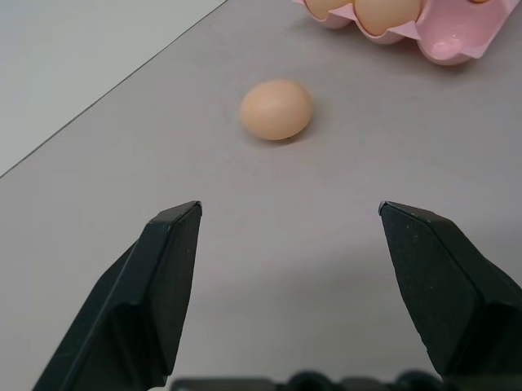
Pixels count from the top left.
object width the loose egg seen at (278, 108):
4.7cm
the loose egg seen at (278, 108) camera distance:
19.4cm
